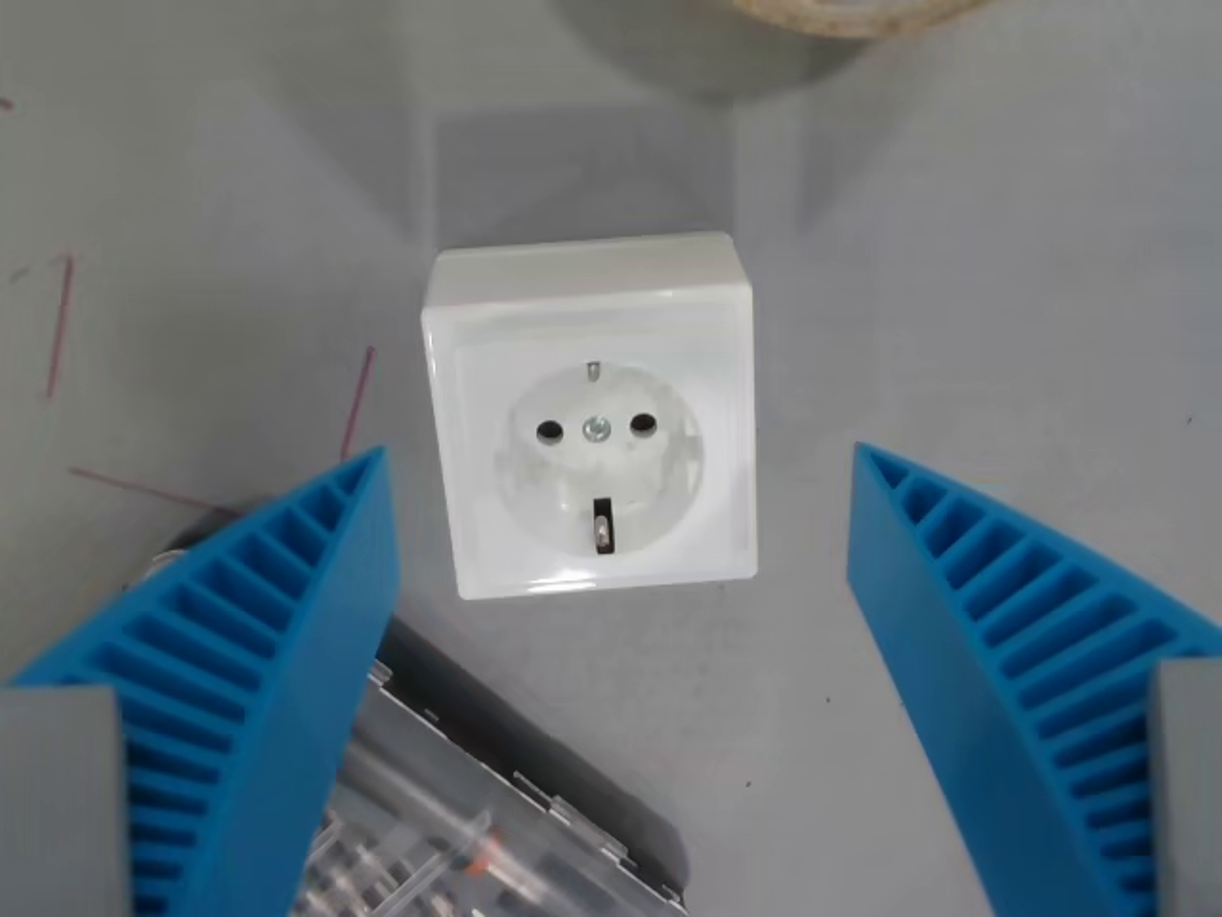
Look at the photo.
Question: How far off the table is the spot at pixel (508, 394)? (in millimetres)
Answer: Measured up from the table, the spot at pixel (508, 394) is at 48 millimeters.

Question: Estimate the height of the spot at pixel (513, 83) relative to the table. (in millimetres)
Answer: The spot at pixel (513, 83) is 0 millimeters above the table.

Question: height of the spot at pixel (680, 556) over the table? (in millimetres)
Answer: Measured up from the table, the spot at pixel (680, 556) is at 49 millimeters.

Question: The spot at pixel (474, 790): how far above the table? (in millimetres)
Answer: Measured up from the table, the spot at pixel (474, 790) is at 16 millimeters.

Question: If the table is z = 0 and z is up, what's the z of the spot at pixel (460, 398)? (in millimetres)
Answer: The spot at pixel (460, 398) is 48 millimeters above the table.

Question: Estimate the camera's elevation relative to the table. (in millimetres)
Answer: The camera is 251 millimeters above the table.

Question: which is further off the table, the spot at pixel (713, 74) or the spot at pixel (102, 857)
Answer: The one that's higher is the spot at pixel (102, 857).

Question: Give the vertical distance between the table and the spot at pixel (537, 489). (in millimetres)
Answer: The spot at pixel (537, 489) is 40 millimeters above the table.

